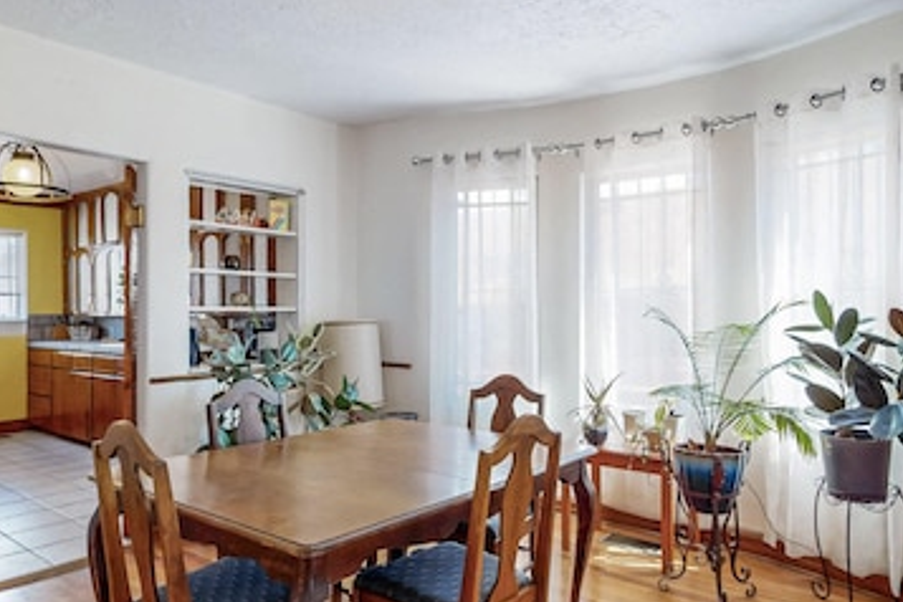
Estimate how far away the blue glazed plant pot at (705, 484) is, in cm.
300.0
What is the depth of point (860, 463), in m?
2.631
